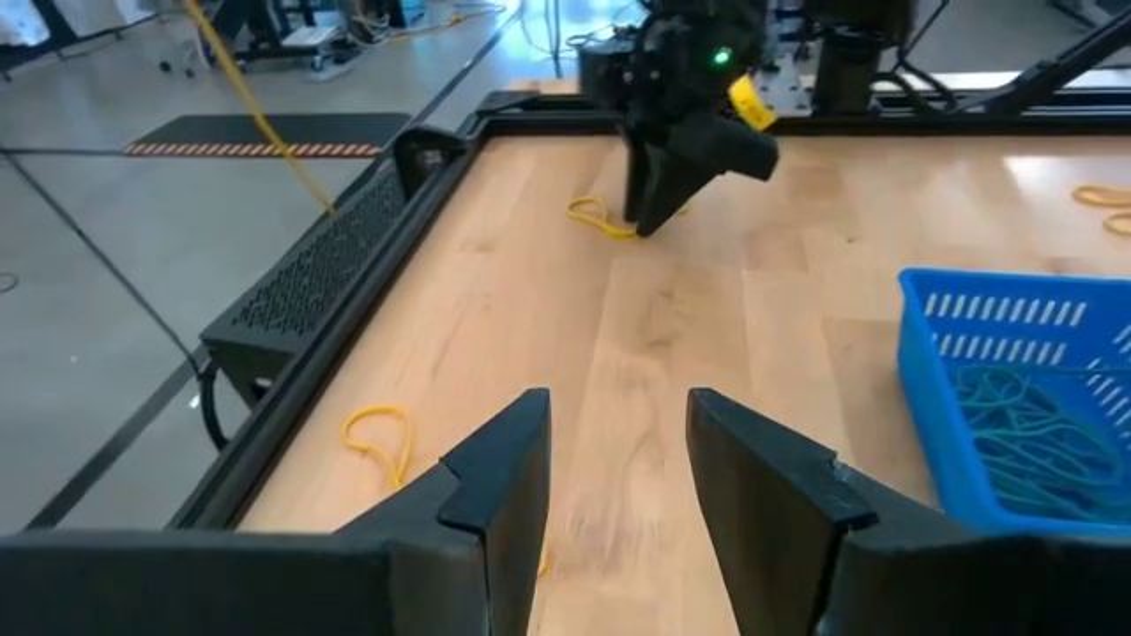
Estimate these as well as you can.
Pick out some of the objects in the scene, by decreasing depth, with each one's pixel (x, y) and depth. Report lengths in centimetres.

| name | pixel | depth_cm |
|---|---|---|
| black floor mat | [341, 135] | 290.4 |
| blue plastic basket | [951, 320] | 31.0 |

